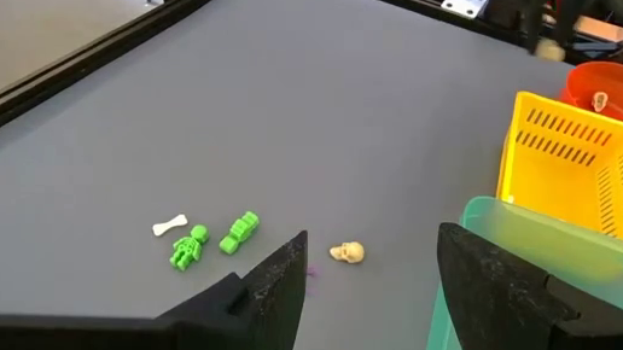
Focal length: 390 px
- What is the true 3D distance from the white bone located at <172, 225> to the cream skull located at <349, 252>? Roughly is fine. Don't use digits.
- Fourteen centimetres
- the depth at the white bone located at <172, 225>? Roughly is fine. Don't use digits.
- Thirty centimetres
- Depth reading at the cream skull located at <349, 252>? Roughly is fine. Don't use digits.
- Twenty-nine centimetres
